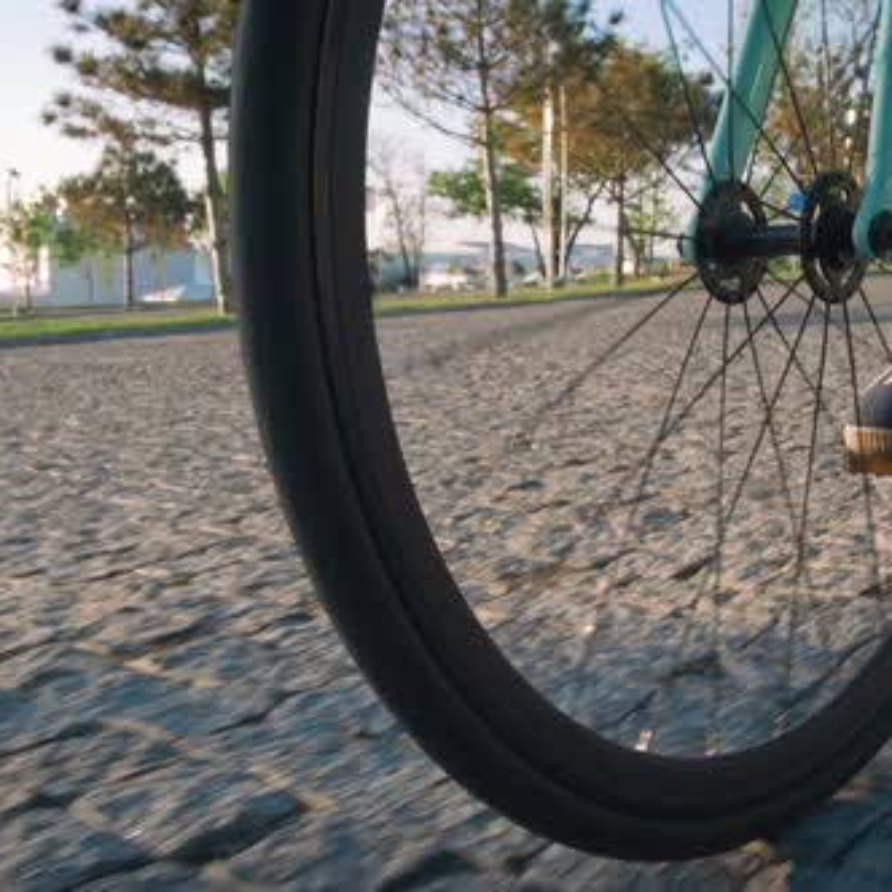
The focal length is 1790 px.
Is the bicycle spoke at pixel (863, 474) at less than 150 centimeters from the camera? Write 1 for yes and 0 for no.

1

Between the bicycle spoke at pixel (863, 474) and the spot at pixel (401, 608), what's the distance? I need it in centimetres. Roughly is fine.

48

From the camera, how far is the spot at pixel (401, 608)? I need it in centimetres. Roughly is fine.

74

How far is it from the spot at pixel (423, 681) over to the spot at pixel (291, 283)? I need it in centimetres. Roughly is fine.

17

Say whether the spot at pixel (291, 283) is located less than 100 centimeters from the camera that shot this. Write 1 for yes and 0 for no.

1

How far away from the viewer does the spot at pixel (423, 681) sit? I need it in centimetres. Roughly is fine.

74

43 centimeters: is the spot at pixel (339, 407) farther than that from the camera? Write 1 for yes and 0 for no.

1

